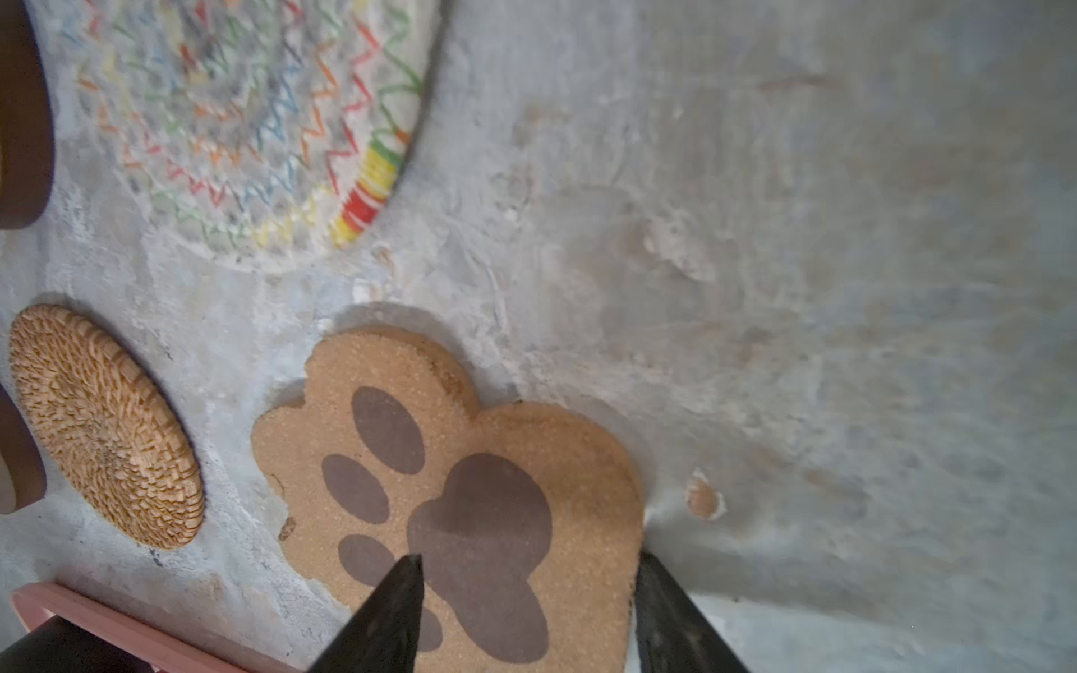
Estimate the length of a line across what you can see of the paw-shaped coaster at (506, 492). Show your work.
Physical span ≈ 11.9 cm
Edges: (257, 421), (628, 608)
Apparent span = √((628 − 257)² + (608 − 421)²) = 415 px
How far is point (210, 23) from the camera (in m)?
0.08
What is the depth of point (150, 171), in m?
0.10
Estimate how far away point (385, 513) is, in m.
0.11
